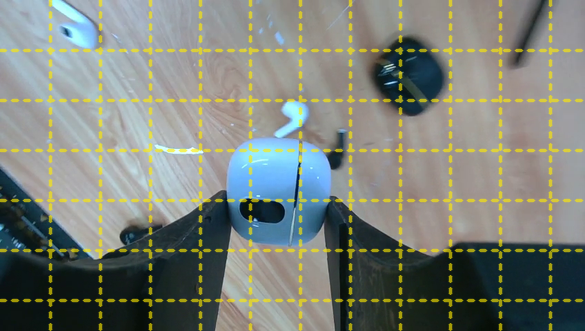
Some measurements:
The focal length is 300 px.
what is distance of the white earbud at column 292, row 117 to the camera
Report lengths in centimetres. 21.3
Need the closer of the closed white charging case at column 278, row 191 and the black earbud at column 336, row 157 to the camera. closed white charging case
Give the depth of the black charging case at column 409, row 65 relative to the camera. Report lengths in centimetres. 20.0
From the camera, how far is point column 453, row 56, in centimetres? 22.5
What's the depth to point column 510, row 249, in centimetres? 3.4
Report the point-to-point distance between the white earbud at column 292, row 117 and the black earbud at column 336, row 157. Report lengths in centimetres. 5.0
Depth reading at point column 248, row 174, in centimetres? 11.4
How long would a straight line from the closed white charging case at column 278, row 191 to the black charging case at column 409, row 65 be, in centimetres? 14.4
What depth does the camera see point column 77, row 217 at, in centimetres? 22.5
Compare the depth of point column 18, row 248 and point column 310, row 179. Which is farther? point column 18, row 248
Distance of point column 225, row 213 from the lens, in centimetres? 12.5
